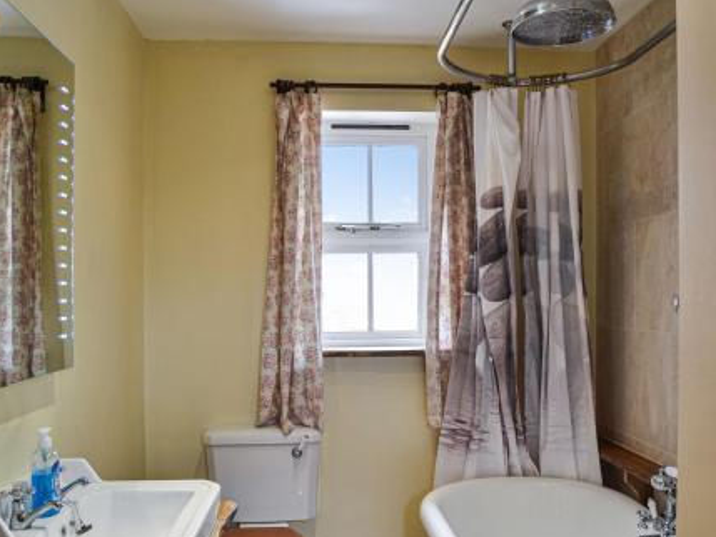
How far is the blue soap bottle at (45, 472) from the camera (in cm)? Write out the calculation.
Opposite edges: (46, 427), (42, 517)
Real span ~ 22.2 cm
Span in the image = sqrt((46 - 42)**2 + (517 - 427)**2) = 90 px
Focal length ~ 600 px
Distance = focal length * real span / span in the image = 600 * 22.2 / 90 = 148.0 cm
